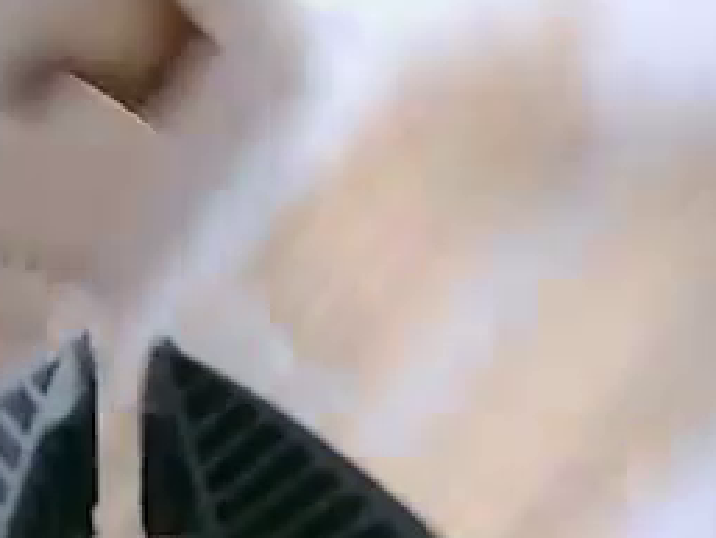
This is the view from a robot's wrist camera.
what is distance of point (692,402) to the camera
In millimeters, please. 302 mm
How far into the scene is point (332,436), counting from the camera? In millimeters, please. 312 mm
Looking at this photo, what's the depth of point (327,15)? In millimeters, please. 333 mm
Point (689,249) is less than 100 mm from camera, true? no
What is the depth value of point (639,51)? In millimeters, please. 318 mm
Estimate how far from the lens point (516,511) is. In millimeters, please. 304 mm
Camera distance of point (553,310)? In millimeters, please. 310 mm
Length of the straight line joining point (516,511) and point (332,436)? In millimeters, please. 45 mm
